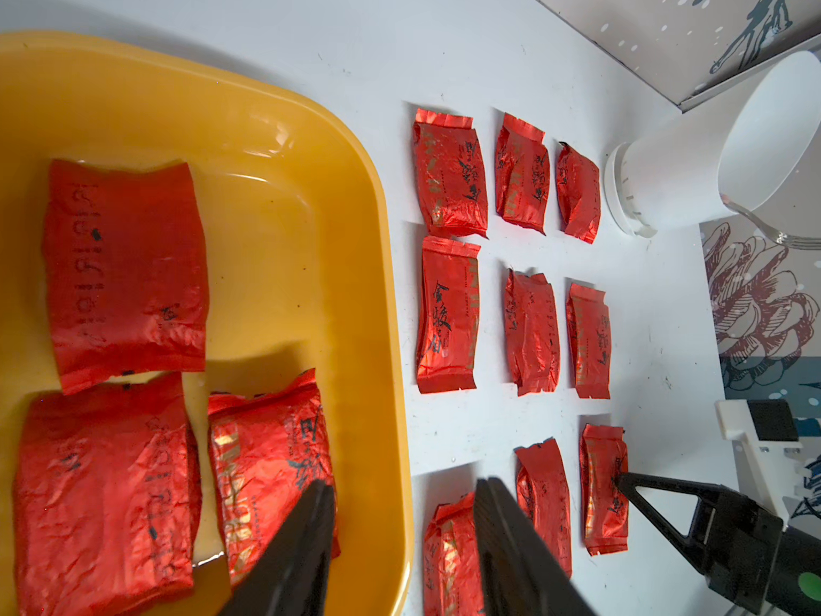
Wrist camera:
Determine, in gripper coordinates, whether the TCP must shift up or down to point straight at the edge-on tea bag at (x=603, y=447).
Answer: Move the gripper down.
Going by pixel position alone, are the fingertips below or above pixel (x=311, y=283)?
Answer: In the photo, the fingertips are below pixel (x=311, y=283).
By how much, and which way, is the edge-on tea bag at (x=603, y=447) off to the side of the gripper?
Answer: 194 millimeters right, roughly.
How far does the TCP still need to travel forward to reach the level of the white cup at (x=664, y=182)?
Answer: Something like 336 millimeters.
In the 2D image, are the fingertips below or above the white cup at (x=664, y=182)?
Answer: The fingertips appear below the white cup at (x=664, y=182) in the 2D image.
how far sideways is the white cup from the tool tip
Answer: Roughly 281 millimeters right for the white cup.
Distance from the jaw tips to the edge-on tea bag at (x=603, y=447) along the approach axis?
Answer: Estimated 188 millimeters.
